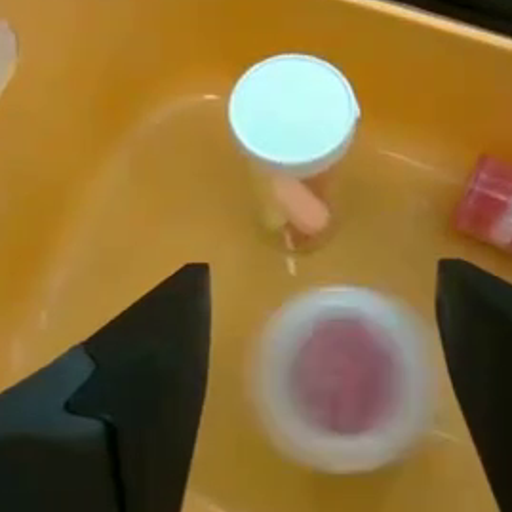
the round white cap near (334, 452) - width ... 1.7 inches
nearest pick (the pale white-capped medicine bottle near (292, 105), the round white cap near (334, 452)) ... the pale white-capped medicine bottle
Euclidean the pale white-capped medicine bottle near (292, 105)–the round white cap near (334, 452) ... 3.3 inches
